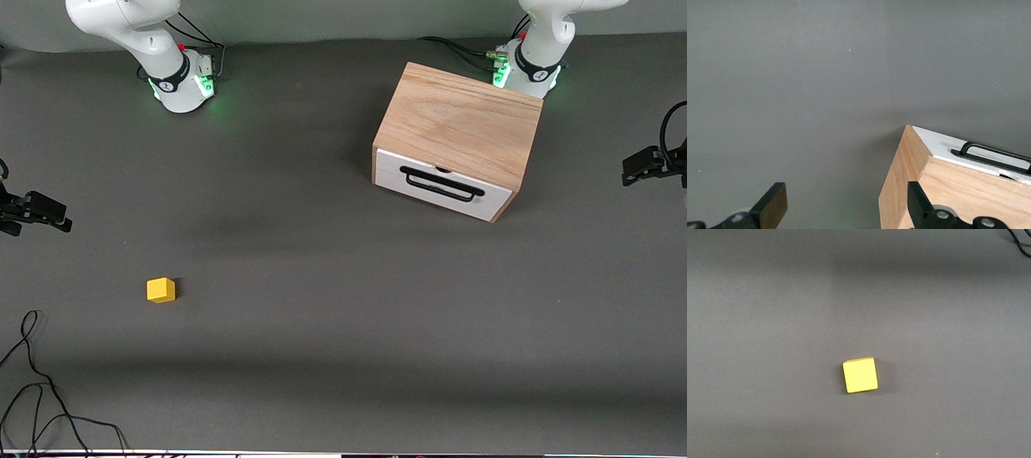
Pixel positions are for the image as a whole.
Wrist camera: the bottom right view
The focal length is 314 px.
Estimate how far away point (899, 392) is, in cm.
55.6
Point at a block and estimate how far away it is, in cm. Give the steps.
Location: (860, 375)
Endpoints: (843, 377), (878, 372)
Apparent size = √((878 − 843)² + (377 − 372)²) = 35 px
Real size ≈ 5.7 cm
Distance from the camera = focal length × real size / apparent size = 314 × 5.7 / 35 = 51.1 cm
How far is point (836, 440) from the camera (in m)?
0.574
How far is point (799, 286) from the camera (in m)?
0.544
